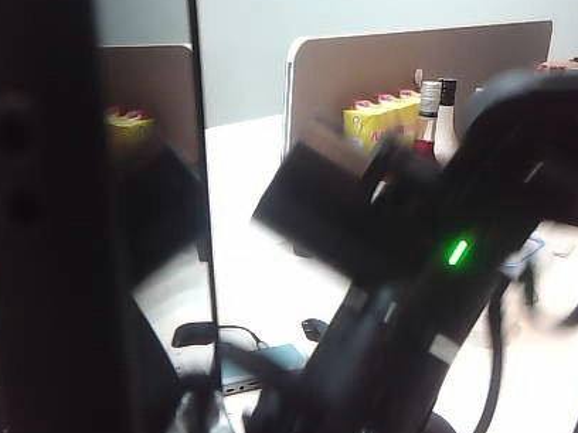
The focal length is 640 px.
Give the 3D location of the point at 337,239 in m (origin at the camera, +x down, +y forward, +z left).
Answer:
(0.010, 0.290, -0.022)

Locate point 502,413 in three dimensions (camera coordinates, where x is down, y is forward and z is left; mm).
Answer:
(203, 704, -219)

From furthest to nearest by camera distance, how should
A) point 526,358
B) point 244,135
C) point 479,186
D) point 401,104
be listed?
point 244,135
point 401,104
point 526,358
point 479,186

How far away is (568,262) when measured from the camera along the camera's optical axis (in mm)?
1089

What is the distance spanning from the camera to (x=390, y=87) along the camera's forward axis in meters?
1.20

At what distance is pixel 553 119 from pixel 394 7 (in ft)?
7.54

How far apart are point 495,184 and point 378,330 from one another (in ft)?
0.26

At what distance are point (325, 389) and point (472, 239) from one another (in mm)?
93

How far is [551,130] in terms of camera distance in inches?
10.45

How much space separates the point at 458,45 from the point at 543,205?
1200mm

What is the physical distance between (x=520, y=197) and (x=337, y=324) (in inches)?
3.99

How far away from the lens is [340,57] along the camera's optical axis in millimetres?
1059

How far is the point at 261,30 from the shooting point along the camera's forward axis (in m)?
2.86

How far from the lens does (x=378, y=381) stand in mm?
290

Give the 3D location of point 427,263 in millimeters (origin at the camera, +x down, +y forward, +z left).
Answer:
(20, 288, -60)

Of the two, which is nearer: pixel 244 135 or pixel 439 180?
pixel 439 180

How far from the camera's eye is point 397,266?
0.29 metres

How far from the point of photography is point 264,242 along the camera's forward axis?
1.10 m

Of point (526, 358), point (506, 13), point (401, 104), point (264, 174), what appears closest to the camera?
point (526, 358)

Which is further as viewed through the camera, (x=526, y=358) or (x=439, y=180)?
(x=526, y=358)

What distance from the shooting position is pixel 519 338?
0.85m

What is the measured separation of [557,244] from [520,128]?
97.5cm

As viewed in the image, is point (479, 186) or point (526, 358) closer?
point (479, 186)
